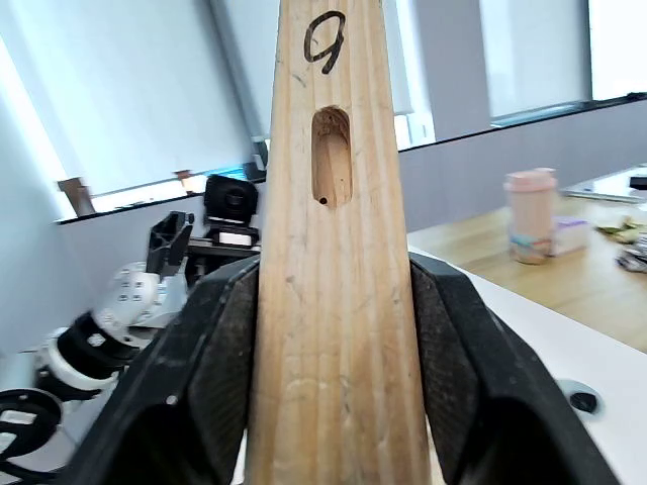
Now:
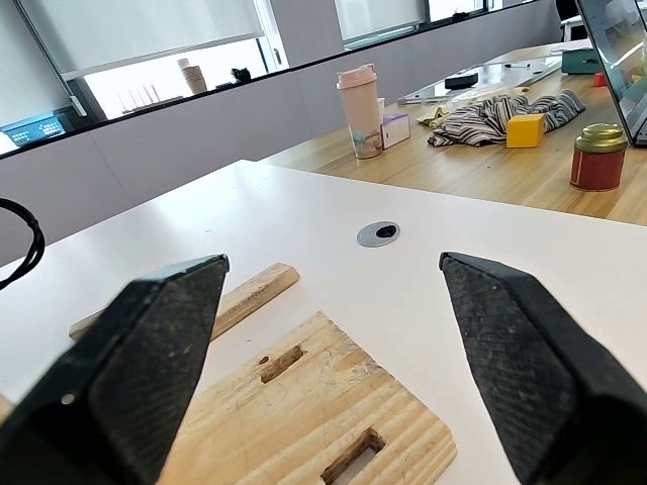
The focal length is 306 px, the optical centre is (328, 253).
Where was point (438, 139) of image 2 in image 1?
[632, 262]
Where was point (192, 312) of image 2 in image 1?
on the gripper
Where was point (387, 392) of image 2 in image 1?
out of view
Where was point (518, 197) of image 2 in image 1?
out of view
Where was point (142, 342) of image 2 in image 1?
on the gripper
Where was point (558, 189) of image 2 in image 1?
out of view
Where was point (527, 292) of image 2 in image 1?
on the gripper
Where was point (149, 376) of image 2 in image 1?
on the gripper
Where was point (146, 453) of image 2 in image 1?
on the gripper
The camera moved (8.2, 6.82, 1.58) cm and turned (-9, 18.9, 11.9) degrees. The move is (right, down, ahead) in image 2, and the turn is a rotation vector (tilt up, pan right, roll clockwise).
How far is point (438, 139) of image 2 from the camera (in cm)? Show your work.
In image 1: (632, 262)
Lens distortion: small
With the camera's turn undone = (632, 262) rotated by (9, -18.9, -11.9) degrees = (473, 175)
Parallax in y = 175 - 139 = 36 px
Pixels from centre = 175 - 253 = -78 px
Depth = (focal length * move down - pixels from centre * move ahead) / parallax = (306 * 6.82 - (-78) * 1.58) / 36 = (2086.92 - (-123.24)) / 36 = 2210.16 / 36 = 61.4 cm
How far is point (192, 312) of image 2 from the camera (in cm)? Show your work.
In image 1: it moves with the camera, so can't triangulate
Depth ≈ 7.8 cm
